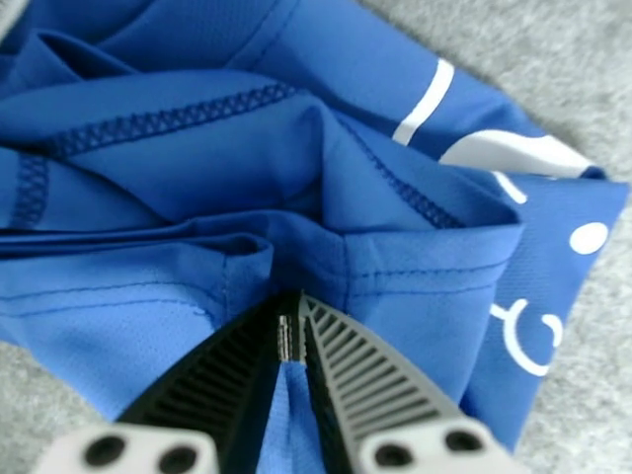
closest between the spot at pixel [501, 432] and the spot at pixel [115, 188]: the spot at pixel [115, 188]
the blue shirt at pixel [178, 178]–the spot at pixel [586, 210] distance: 109 millimeters
measured depth of the spot at pixel [97, 186]: 110 millimeters
depth of the blue shirt at pixel [178, 178]: 112 millimeters
depth offset the spot at pixel [586, 210] relative to the spot at pixel [211, 356]: 24 millimeters
